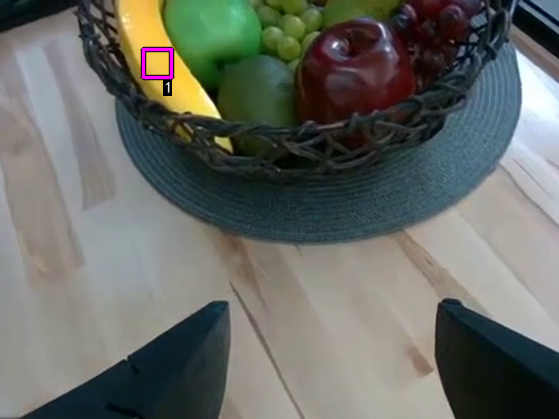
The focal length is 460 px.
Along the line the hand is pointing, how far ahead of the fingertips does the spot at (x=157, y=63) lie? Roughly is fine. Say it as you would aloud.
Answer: Twenty-five centimetres.
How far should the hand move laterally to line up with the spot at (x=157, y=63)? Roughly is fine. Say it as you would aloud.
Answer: Left eleven centimetres.
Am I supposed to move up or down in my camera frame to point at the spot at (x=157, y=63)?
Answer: Up.
